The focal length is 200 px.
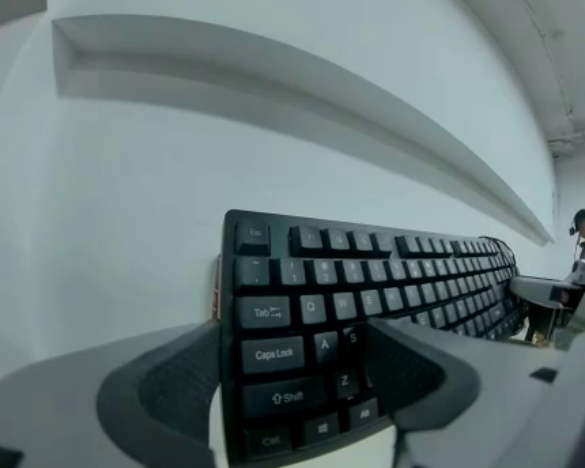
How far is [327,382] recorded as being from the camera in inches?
3.53

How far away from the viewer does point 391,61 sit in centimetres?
43.1

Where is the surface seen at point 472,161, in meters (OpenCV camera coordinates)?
(0.771, -0.299, 0.673)

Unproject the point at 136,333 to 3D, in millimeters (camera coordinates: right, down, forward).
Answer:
(-404, 267, 436)

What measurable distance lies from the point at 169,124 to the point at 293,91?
0.348 m

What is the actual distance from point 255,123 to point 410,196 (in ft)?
1.969

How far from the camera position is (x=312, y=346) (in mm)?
95

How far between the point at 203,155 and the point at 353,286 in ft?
1.596

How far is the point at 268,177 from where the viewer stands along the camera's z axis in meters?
0.521

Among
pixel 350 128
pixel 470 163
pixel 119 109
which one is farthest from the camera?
pixel 470 163

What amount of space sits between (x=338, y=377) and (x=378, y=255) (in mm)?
72

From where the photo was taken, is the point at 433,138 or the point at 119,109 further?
the point at 433,138

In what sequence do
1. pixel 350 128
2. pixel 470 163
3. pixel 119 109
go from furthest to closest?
1. pixel 470 163
2. pixel 350 128
3. pixel 119 109

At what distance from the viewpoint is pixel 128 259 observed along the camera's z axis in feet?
1.386

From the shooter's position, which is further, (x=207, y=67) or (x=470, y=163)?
(x=470, y=163)

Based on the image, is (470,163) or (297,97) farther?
(470,163)

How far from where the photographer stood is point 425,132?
1.917 feet

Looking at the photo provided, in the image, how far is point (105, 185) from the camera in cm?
38.6

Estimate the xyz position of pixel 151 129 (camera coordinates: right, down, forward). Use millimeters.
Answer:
(-348, -251, 409)

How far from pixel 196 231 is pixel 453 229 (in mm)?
1052

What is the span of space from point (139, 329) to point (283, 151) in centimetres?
61.0

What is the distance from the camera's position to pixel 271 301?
98 millimetres

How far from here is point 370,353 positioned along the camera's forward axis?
0.093m
